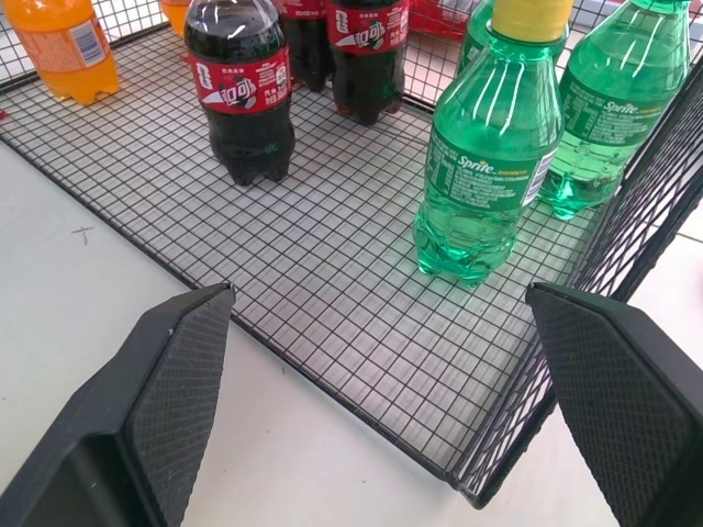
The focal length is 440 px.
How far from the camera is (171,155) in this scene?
1.137 feet

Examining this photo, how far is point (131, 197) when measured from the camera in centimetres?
31.5

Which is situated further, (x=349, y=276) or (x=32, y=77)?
(x=32, y=77)

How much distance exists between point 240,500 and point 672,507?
7.23 inches

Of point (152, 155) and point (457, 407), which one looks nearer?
point (457, 407)

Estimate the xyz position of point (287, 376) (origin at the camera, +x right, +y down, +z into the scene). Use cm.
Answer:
(-3.1, 6.3, 23.7)

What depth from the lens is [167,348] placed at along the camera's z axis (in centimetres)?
7.0

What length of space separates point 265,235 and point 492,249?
5.87 inches

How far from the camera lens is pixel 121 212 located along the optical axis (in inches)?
11.98

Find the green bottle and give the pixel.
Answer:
[489,154]

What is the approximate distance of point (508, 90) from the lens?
7.51 inches

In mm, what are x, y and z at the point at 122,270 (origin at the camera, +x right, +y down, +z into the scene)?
(-141, 6, 275)

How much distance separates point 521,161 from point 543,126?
0.018 metres

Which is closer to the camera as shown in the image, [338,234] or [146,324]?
[146,324]

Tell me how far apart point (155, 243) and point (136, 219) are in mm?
29

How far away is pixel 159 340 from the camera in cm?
7.1

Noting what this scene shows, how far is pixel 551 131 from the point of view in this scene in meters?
0.203

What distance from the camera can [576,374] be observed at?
0.275 ft
